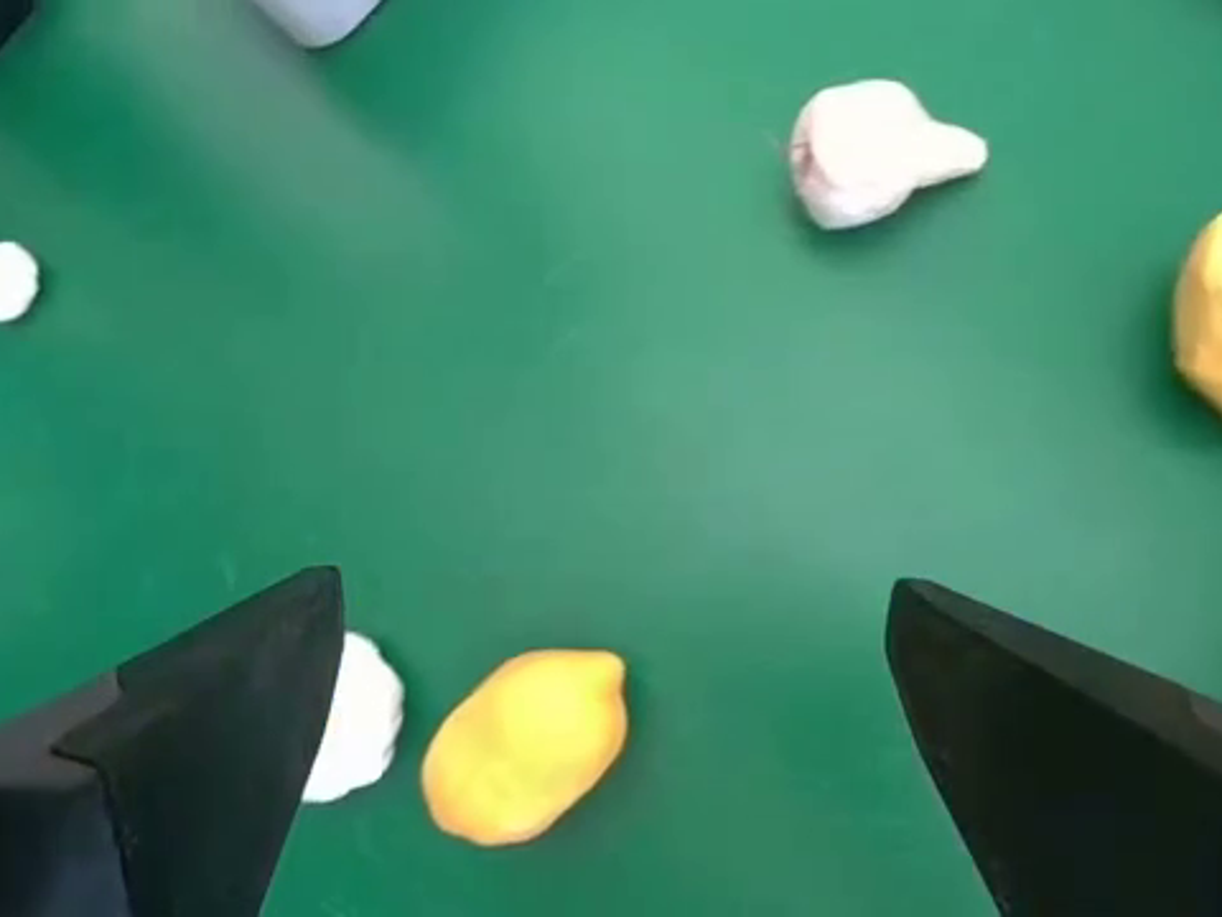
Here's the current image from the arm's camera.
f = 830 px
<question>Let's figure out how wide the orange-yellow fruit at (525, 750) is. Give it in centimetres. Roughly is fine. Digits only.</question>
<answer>5</answer>
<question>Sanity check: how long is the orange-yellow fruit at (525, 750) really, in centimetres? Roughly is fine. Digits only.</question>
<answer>8</answer>
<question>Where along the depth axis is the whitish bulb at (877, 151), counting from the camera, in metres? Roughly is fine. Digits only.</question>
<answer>0.26</answer>
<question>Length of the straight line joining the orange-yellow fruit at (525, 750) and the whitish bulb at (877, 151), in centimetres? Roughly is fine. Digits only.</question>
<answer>22</answer>
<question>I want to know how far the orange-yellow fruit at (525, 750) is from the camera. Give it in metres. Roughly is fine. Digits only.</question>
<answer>0.25</answer>
